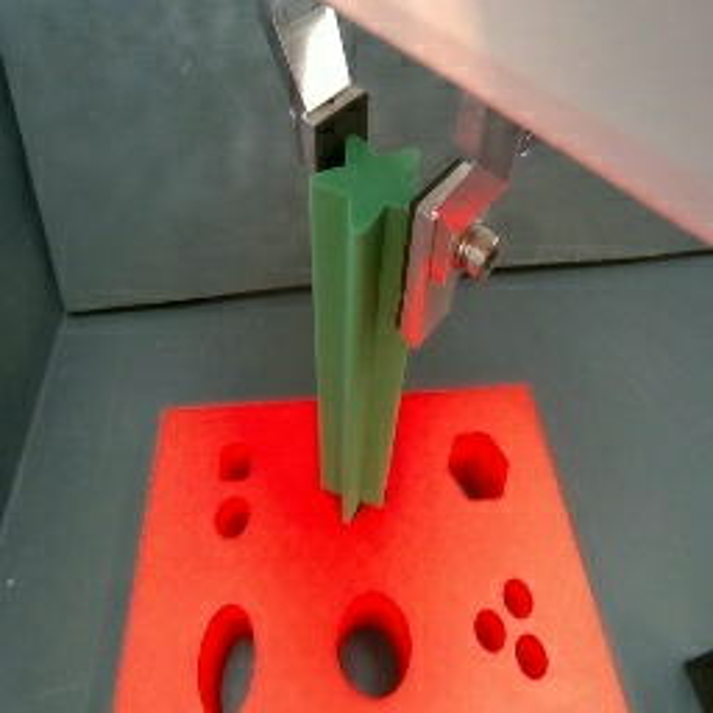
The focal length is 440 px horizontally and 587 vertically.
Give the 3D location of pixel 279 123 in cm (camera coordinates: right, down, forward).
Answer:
(-5.6, -14.4, 35.4)

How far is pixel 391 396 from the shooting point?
170mm

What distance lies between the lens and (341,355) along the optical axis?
15.6 centimetres

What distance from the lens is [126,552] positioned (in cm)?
27.1

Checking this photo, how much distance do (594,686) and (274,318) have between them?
11.03 inches

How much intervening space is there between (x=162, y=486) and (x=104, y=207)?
0.205 metres

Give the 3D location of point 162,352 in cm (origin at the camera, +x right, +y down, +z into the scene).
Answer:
(-14.8, -0.4, 34.8)

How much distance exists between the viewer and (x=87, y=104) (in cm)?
33.7

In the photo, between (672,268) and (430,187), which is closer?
(430,187)

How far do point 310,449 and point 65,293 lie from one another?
25.0 centimetres

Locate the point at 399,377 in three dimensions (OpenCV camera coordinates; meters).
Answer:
(0.019, 0.005, 0.162)

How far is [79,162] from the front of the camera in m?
0.344

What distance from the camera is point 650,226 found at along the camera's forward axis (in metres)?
0.403

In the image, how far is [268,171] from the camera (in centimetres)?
35.9

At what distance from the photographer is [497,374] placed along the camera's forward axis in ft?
1.130

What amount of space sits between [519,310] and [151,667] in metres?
0.330

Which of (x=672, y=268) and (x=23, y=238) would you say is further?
(x=672, y=268)

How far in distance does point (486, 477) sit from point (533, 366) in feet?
0.368

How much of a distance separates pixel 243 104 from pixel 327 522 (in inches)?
10.18

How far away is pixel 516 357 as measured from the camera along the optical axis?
13.91 inches

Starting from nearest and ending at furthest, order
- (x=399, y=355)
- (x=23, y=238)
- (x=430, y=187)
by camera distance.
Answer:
(x=430, y=187) → (x=399, y=355) → (x=23, y=238)

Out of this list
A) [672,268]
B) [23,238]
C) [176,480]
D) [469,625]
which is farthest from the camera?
[672,268]

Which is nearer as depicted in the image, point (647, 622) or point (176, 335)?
point (647, 622)
